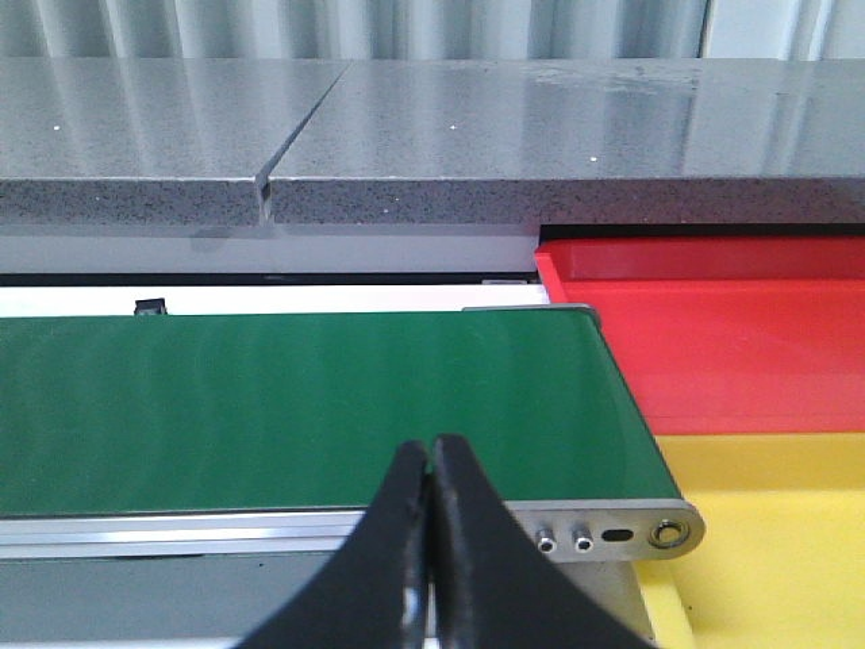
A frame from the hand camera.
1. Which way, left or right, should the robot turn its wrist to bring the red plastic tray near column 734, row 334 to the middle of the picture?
right
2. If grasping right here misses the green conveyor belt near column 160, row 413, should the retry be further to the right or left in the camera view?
left
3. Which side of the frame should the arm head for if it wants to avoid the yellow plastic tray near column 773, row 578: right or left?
left
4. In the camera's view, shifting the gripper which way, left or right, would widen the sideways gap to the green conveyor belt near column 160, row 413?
right
